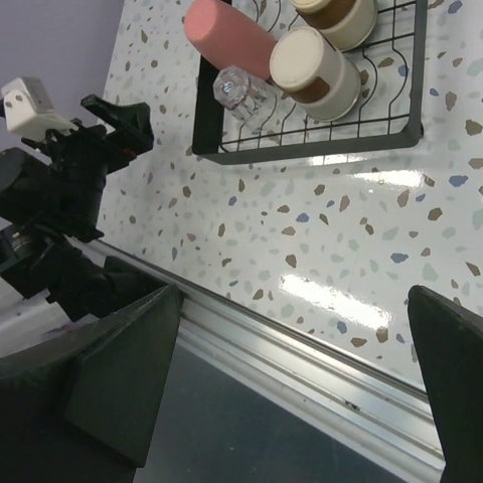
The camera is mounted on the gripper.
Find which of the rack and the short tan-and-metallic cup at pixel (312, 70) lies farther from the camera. When the rack and the short tan-and-metallic cup at pixel (312, 70) are compared by camera distance, the farther is the rack.
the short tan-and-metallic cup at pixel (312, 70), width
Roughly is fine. The real-world width of the short tan-and-metallic cup at pixel (312, 70) is close to 7 cm.
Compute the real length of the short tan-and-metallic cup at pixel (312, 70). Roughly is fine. The maximum extent of the short tan-and-metallic cup at pixel (312, 70) is roughly 10 cm.
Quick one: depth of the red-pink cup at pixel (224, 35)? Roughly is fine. The distance from the camera to the red-pink cup at pixel (224, 35) is 45 cm.
